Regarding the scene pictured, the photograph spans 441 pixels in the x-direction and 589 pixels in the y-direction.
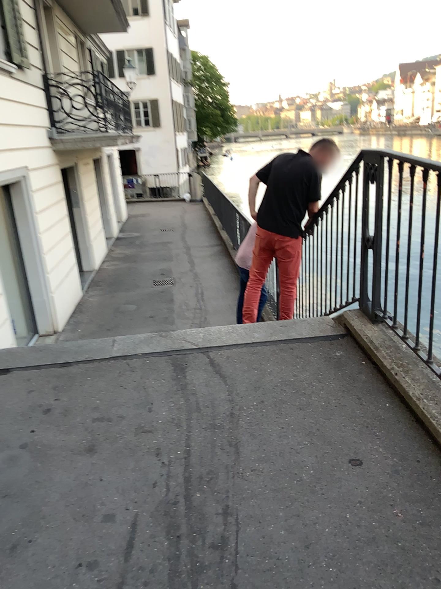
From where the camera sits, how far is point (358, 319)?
303cm

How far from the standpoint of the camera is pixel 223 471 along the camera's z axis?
2031 millimetres

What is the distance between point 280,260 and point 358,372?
1612 mm

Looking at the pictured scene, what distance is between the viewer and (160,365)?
9.55 ft

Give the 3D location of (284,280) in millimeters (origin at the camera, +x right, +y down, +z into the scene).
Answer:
(541, -103, 4152)

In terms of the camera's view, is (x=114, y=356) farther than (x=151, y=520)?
Yes

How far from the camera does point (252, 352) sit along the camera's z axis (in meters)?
3.00

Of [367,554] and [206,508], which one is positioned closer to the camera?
[367,554]

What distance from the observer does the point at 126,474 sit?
2.05 meters

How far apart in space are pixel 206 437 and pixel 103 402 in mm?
649

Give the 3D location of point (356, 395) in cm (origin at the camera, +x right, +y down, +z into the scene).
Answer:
(69, 53, 249)

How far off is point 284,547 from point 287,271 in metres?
2.69

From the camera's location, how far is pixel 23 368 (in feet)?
9.88

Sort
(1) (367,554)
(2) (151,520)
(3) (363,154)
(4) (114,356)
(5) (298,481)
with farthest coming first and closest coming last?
(4) (114,356), (3) (363,154), (5) (298,481), (2) (151,520), (1) (367,554)

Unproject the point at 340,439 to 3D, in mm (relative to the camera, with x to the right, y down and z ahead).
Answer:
(532, 657, 2186)

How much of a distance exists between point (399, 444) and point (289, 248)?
2184 mm

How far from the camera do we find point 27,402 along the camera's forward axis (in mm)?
2621

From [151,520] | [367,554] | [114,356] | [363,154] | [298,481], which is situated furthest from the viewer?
[114,356]

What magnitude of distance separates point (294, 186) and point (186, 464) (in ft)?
8.12

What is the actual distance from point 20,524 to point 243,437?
968 millimetres

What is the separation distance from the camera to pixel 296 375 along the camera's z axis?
2.71 meters

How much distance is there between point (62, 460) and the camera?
7.07 feet
